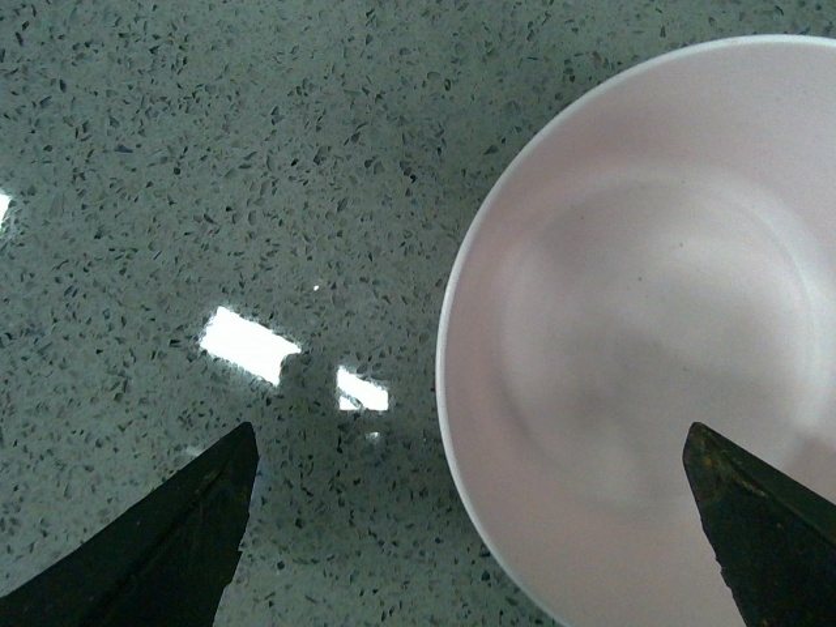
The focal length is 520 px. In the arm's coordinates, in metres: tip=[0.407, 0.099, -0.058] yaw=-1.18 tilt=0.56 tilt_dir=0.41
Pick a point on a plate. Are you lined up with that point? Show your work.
Plate: pixel (640, 290)
Spot straight below the gripper: (459, 436)
Offset right in the picture ≈ 0.049 m
Offset up in the picture ≈ 0.033 m
Picture right, in the arm's axes = (cos(yaw), sin(yaw)) = (cos(-1.18), sin(-1.18)) = (0.381, -0.925)
Picture up, in the arm's axes = (-sin(yaw), cos(yaw)) = (0.925, 0.381)
Move = offset right * picture right + offset up * picture up = 0.049 * (0.381, -0.925) + 0.033 * (0.925, 0.381) = (0.049, -0.033) m
New position = tip + move = (0.407, 0.099) + (0.049, -0.033) = (0.456, 0.066) m
Distance to move = sqrt(0.049^2 + (-0.033)^2) = 0.059 m
Lined up (within 0.02 m)? 0.059 >= 0.02, so no
